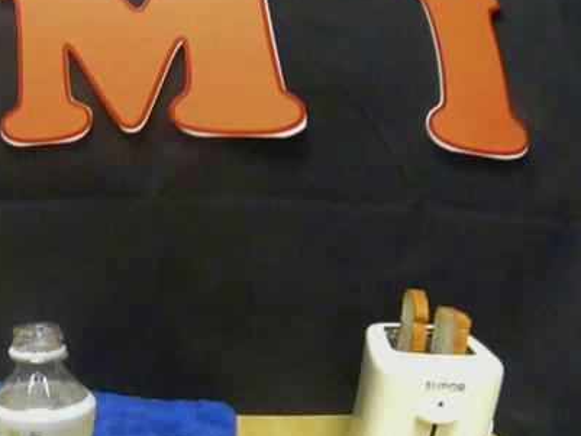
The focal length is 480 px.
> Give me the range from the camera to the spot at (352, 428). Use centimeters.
Close to 42.9 cm.
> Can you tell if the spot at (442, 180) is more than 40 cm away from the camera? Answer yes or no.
Yes.
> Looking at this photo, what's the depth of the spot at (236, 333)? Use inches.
It's 19.8 in away.
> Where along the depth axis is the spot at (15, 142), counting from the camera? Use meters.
0.457 m.
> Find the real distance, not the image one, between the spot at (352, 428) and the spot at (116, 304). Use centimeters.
They're about 30.1 cm apart.
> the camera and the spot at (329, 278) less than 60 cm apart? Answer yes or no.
Yes.
